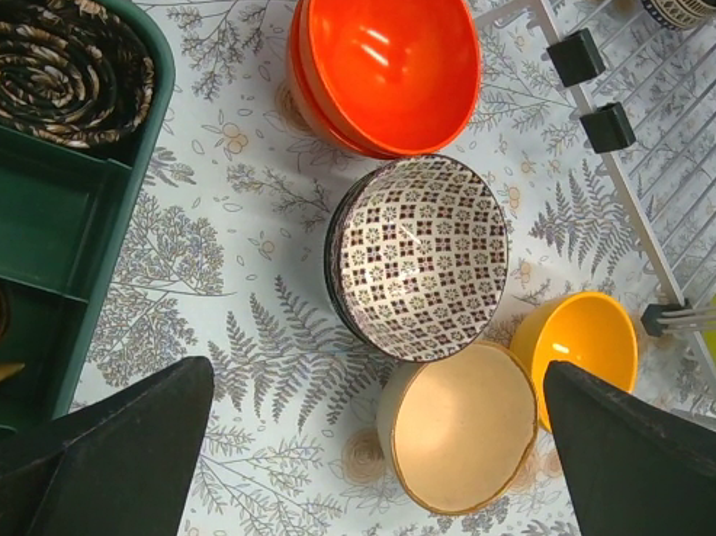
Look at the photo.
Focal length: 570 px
If the yellow-orange bowl at <583, 349> is the reference, is the green compartment tray at <16, 211> closer to the camera or farther away?
A. farther B. closer
B
If the robot picked up the yellow-orange bowl at <583, 349>, which way would it have to carry it in the image to reach the red-orange bowls at <387, 51>, down or up?
A. up B. down
A
Express, in the camera's frame, the shift needed to bring the beige bowl at <465, 426> to the location of the patterned bowl at <423, 254>: left/right, up/down, forward/back.
A. right 3cm, then down 12cm, then back 4cm B. left 3cm, then up 12cm, then back 4cm C. left 3cm, then down 12cm, then back 4cm D. right 3cm, then up 12cm, then back 4cm
B
Looking at this photo, which direction (right or left) should the gripper shift to avoid the yellow-orange bowl at <583, 349>?
A. right B. left
B
From the camera's view, to reach the beige bowl at <465, 426>, which way must the green compartment tray at <16, 211> travel horizontally?
A. left B. right
B
